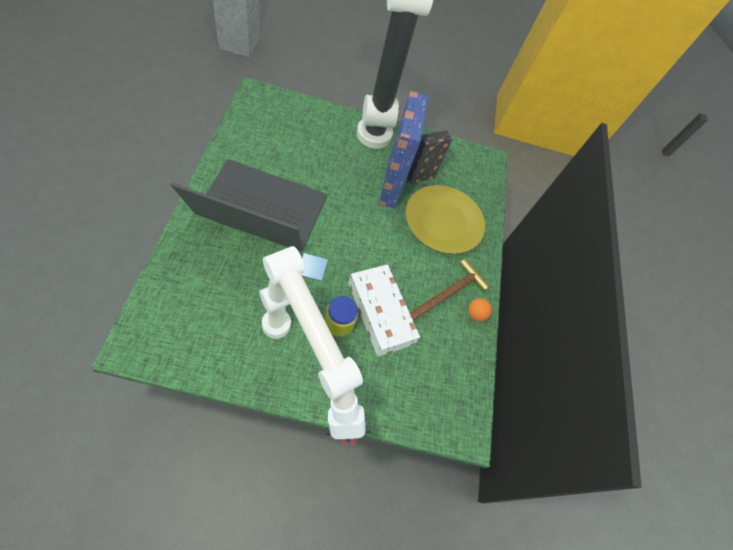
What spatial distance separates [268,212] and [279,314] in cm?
39.5

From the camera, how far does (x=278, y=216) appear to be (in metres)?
1.366

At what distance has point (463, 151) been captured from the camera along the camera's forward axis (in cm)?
165.0

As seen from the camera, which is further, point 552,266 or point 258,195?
point 552,266

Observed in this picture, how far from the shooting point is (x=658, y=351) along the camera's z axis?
7.053 feet

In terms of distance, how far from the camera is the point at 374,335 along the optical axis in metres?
1.204

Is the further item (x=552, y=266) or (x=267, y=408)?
(x=552, y=266)

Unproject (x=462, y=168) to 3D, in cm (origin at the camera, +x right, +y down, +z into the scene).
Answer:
(33.7, -37.5, 161.1)

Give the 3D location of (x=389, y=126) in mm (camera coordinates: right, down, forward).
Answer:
(77, -492, 1514)

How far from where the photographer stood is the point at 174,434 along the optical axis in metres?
1.626

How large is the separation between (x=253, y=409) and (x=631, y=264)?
2111 millimetres

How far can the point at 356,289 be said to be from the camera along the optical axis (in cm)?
124.9

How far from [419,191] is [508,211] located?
3.511ft

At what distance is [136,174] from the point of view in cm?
211.0

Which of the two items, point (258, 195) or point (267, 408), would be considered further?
point (258, 195)

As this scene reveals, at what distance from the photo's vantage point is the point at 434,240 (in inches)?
56.28

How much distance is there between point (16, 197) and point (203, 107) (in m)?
0.942
